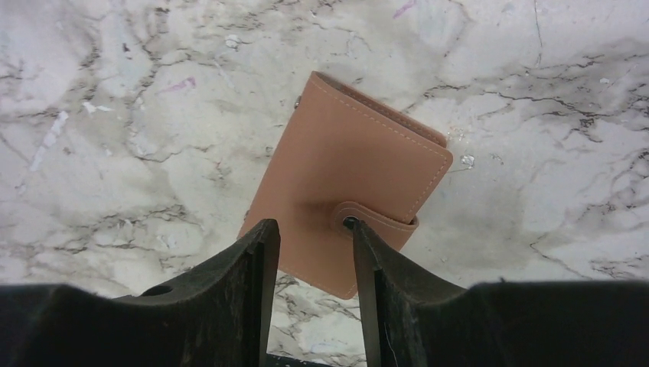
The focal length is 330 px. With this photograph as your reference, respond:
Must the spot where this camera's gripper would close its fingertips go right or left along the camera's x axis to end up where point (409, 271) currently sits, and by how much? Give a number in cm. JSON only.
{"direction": "right", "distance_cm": 2.7}

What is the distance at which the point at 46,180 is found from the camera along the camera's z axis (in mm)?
222

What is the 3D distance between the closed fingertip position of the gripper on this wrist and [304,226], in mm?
34

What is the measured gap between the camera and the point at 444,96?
0.507ft

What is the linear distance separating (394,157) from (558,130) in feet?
0.246

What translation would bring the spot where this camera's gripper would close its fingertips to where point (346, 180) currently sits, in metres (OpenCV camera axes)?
(0.015, -0.022, 0.019)

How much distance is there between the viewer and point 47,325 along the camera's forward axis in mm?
32

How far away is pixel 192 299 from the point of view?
6.3 cm

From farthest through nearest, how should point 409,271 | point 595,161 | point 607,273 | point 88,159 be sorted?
point 88,159, point 607,273, point 595,161, point 409,271

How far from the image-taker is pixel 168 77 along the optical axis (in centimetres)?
17.7

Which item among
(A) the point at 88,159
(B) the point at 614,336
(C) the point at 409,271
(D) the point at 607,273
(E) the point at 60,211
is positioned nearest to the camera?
(B) the point at 614,336

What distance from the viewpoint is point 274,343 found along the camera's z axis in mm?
242

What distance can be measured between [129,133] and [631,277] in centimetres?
28.7

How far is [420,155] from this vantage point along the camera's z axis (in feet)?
0.520

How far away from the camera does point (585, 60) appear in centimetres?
13.8

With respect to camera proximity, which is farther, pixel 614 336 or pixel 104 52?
pixel 104 52

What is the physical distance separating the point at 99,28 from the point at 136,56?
2.3 centimetres

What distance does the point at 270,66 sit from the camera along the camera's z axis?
0.539 ft

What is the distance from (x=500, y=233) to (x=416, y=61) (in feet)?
0.328

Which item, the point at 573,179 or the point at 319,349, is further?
the point at 319,349

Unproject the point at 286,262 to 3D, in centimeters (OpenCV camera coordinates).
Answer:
(-2.3, 4.5, 19.2)

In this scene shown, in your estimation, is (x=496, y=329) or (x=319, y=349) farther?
(x=319, y=349)

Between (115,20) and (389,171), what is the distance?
0.528ft

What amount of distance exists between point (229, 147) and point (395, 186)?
0.093 m

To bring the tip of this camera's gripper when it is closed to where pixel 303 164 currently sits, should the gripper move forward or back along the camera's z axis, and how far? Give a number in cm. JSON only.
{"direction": "forward", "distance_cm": 2.0}

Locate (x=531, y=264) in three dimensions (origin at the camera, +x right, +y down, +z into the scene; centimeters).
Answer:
(11.2, 4.3, 17.9)

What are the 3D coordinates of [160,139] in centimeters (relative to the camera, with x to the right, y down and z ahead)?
(-9.7, -2.7, 19.3)
